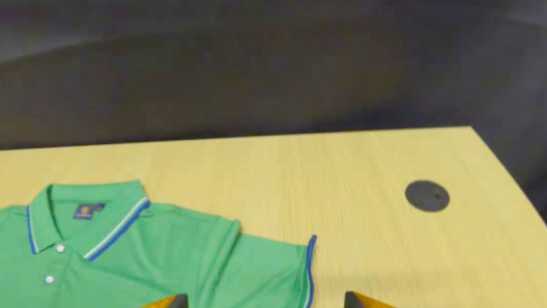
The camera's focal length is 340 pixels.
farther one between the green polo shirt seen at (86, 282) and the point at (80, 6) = The point at (80, 6)
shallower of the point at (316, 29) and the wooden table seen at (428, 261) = The wooden table seen at (428, 261)
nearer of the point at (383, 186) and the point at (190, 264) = The point at (190, 264)
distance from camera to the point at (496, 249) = 11.2 inches
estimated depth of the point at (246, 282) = 11.3 inches
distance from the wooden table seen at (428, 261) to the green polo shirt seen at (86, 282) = 13.3 inches
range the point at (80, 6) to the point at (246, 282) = 16.5 inches
